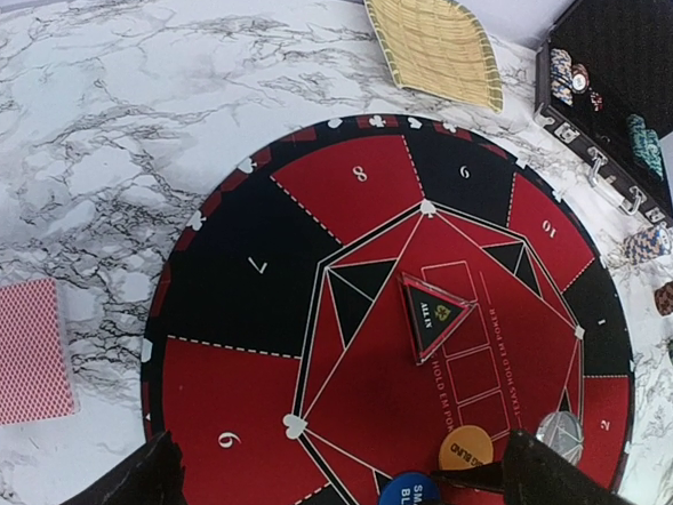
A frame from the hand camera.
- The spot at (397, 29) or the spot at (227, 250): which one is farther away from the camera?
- The spot at (397, 29).
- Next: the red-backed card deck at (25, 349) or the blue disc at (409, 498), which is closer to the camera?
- The red-backed card deck.
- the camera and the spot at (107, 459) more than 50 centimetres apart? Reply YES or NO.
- NO.
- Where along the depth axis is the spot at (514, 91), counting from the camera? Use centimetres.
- About 44.6 centimetres.
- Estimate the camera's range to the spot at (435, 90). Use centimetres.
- About 35.0 centimetres.
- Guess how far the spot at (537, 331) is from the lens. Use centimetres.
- About 31.2 centimetres.
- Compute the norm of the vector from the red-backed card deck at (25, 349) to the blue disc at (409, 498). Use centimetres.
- About 27.2 centimetres.
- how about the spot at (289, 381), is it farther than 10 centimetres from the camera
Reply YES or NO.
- YES.
